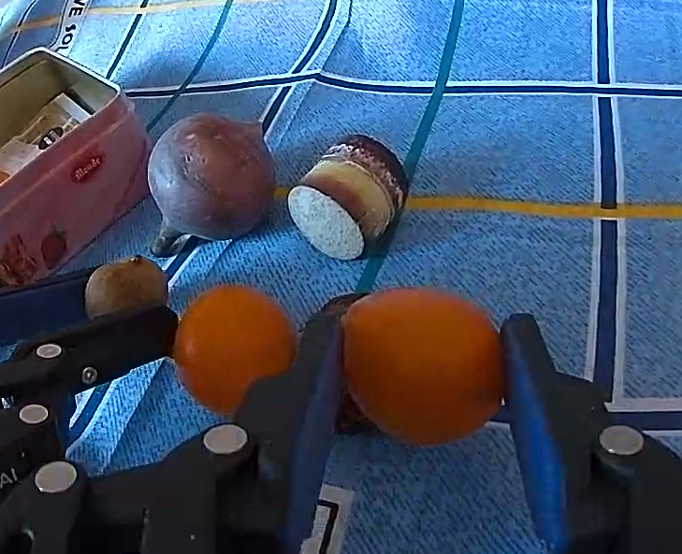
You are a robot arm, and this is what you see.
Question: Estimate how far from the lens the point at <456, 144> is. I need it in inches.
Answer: Approximately 8.9 in.

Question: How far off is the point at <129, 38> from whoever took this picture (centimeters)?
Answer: It's roughly 35.9 cm from the lens.

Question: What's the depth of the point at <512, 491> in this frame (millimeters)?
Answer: The point at <512, 491> sits about 132 mm away.

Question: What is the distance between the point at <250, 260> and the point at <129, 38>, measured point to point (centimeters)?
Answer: Around 24.7 cm, point to point.

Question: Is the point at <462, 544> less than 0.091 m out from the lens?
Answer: Nope.

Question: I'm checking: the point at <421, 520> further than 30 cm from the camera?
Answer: Nope.

